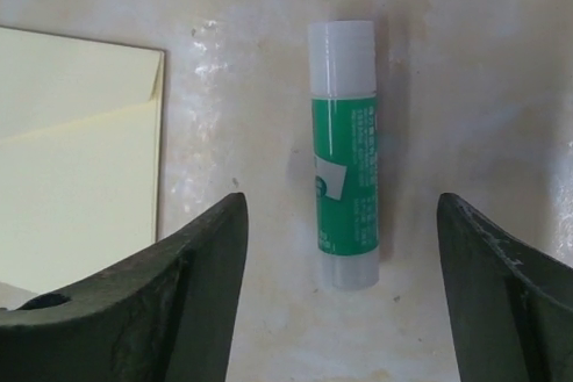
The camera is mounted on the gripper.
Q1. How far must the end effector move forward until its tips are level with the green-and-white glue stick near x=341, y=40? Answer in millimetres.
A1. Still 34 millimetres.

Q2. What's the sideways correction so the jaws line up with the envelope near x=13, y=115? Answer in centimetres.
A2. Around 13.4 centimetres to the left.

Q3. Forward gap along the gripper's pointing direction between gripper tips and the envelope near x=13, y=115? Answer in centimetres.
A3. 5.5 centimetres.

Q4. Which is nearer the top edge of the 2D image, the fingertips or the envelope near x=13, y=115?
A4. The envelope near x=13, y=115 is nearer the top of the 2D image than the fingertips.

